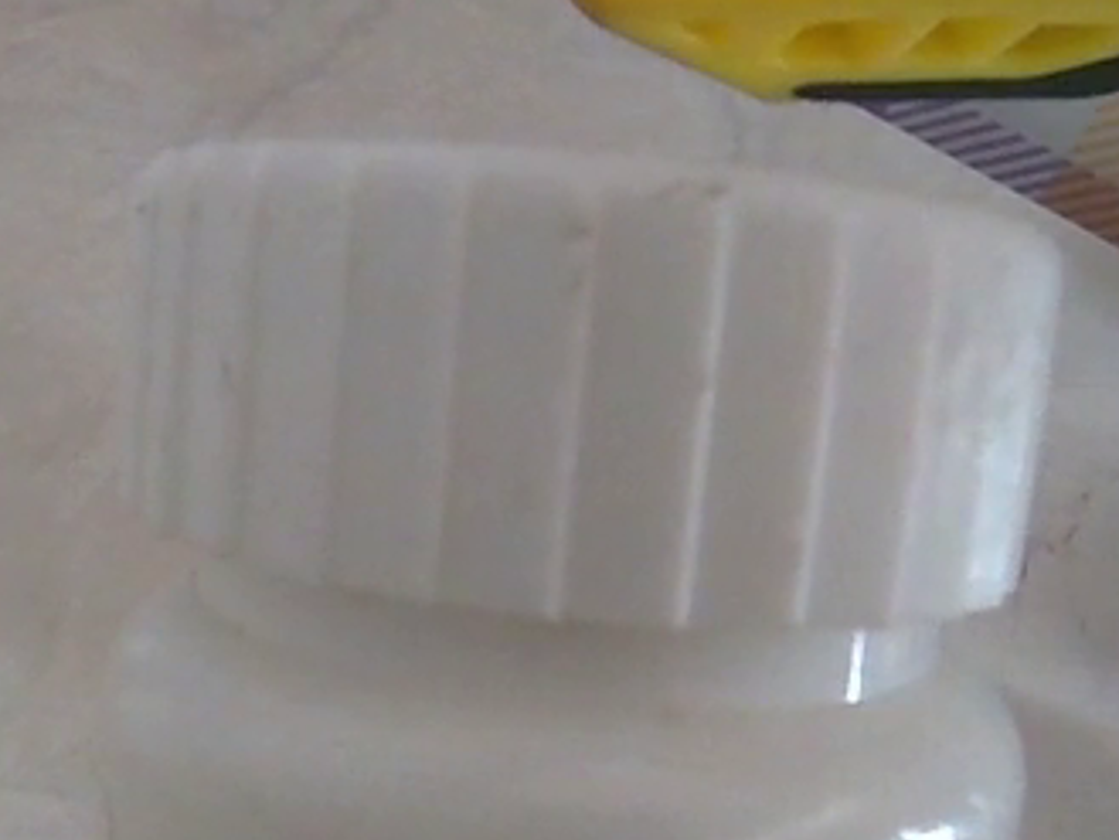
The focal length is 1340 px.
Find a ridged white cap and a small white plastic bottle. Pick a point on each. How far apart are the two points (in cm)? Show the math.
Ridged white cap: at (484, 379), depth ≈ 5.4 cm
Small white plastic bottle: at (569, 804), depth ≈ 5.5 cm
Gap in the image plane ≈ 1.8 cm
Depth gap = 5.5 − 5.4 = 0.1 cm
Distance = √(gap in the image plane² + depth gap²) = √(1.8² + 0.1²) = 1.8 cm
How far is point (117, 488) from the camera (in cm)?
40.1
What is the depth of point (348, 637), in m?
0.060
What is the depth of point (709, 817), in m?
0.055
